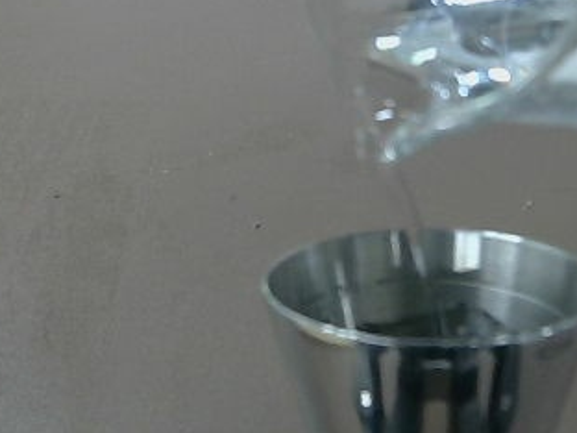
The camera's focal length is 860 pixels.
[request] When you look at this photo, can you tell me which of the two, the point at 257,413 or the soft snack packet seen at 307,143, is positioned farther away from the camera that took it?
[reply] Can't see any soft snack packet.
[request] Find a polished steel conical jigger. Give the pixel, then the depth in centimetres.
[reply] 429,374, 10.2 cm
